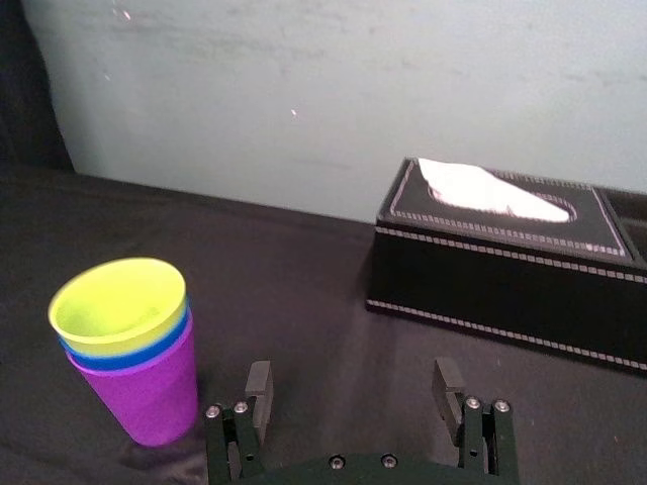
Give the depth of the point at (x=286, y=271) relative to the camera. About 0.395 m
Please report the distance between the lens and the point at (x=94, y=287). About 0.220 m
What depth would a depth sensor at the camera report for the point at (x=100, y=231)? About 0.446 m
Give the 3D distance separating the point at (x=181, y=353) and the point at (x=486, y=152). About 0.578 m
